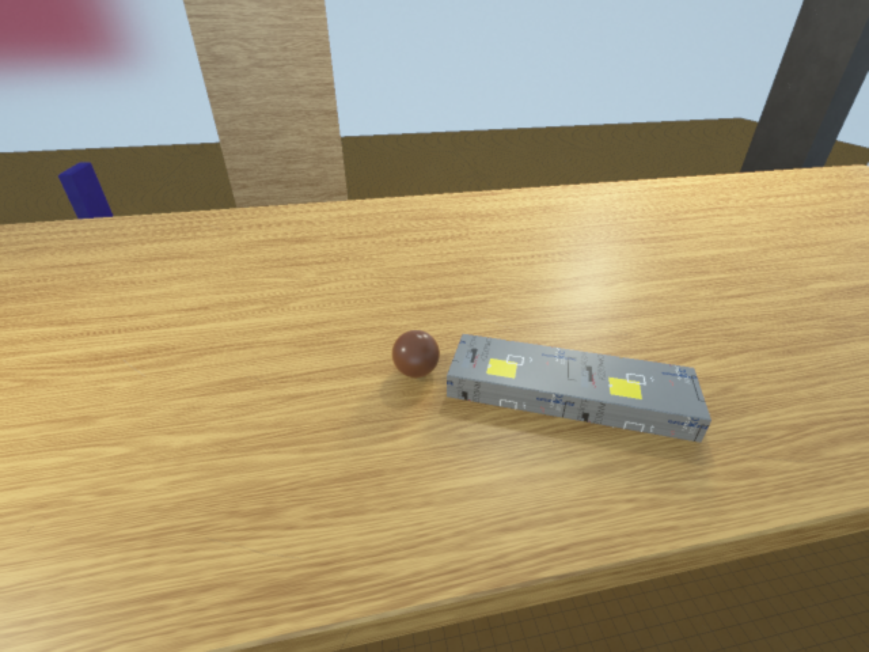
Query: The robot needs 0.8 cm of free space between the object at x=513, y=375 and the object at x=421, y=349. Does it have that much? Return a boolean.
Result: True
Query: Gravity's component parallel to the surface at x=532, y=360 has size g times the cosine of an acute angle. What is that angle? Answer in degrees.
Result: 90
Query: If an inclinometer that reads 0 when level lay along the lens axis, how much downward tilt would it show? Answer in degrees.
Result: 34
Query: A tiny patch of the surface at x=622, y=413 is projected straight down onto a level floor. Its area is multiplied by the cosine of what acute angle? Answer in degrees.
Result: 90
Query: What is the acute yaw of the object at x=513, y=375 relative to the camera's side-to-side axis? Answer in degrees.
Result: 15
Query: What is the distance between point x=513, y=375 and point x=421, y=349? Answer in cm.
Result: 8.0
